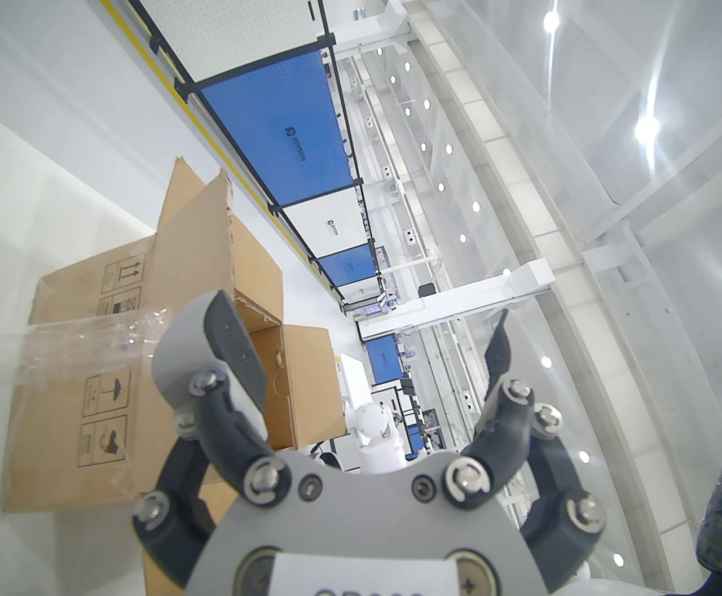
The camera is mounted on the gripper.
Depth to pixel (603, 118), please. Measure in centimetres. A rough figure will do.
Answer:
Somewhere near 415 centimetres.
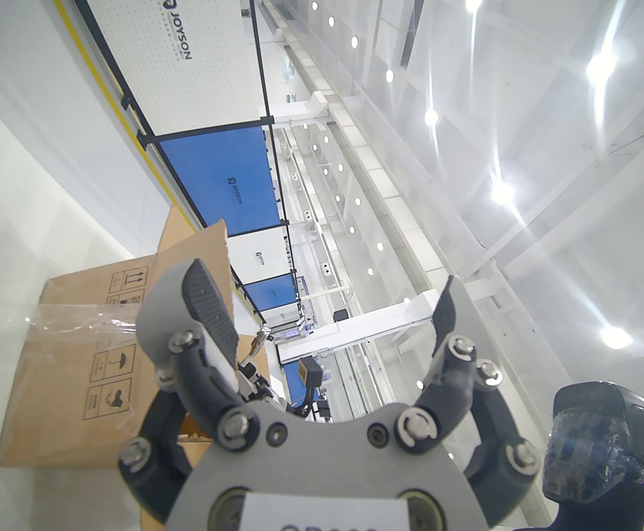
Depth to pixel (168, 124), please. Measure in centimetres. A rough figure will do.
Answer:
Somewhere near 200 centimetres.
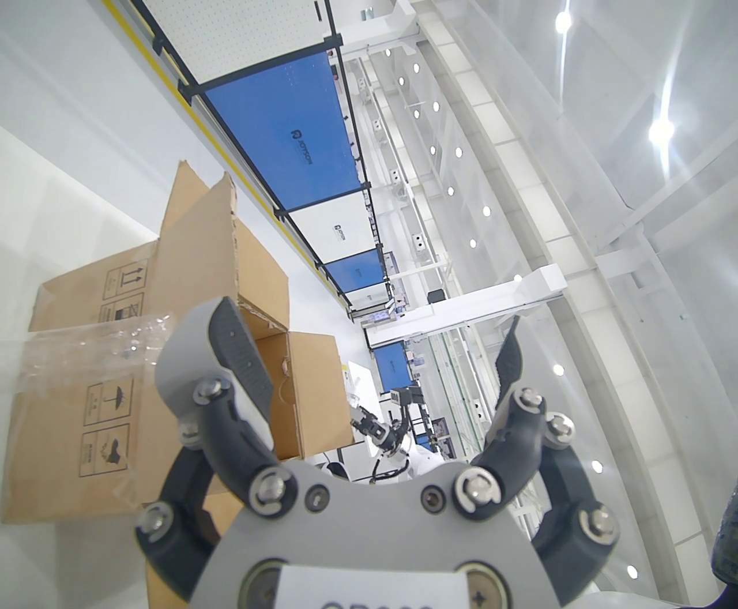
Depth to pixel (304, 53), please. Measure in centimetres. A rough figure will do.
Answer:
Somewhere near 183 centimetres.
